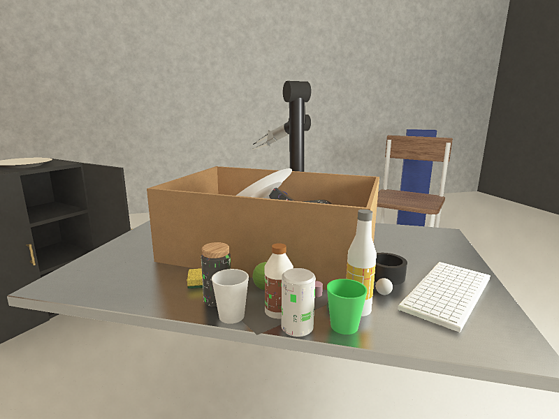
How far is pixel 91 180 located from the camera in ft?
5.885

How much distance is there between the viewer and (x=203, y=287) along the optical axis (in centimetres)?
79.0

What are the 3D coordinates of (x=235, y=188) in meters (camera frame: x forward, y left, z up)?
(1.316, 0.164, 0.078)

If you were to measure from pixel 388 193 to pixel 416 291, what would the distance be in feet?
5.550

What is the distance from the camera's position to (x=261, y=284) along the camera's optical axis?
2.759 ft

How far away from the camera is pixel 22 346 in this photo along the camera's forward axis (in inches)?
61.69

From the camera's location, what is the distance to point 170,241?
0.987m

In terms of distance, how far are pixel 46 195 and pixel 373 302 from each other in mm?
1935

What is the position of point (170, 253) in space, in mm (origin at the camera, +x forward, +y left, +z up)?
(998, 310, -127)

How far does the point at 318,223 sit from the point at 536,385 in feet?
1.635

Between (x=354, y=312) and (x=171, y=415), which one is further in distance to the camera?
(x=171, y=415)

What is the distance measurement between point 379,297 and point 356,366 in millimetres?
764

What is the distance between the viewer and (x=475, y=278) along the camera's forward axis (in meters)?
0.899

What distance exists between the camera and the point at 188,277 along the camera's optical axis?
2.880 ft

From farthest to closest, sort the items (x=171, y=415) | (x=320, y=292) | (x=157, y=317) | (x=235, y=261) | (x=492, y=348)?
(x=171, y=415)
(x=235, y=261)
(x=320, y=292)
(x=157, y=317)
(x=492, y=348)

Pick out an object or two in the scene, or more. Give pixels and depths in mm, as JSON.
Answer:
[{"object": "bottle", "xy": [274, 280], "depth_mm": 729}, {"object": "plate", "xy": [266, 184], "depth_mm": 956}, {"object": "cup", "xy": [346, 307], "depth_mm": 676}]

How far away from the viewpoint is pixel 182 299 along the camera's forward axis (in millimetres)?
825

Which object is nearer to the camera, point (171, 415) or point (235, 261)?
point (235, 261)
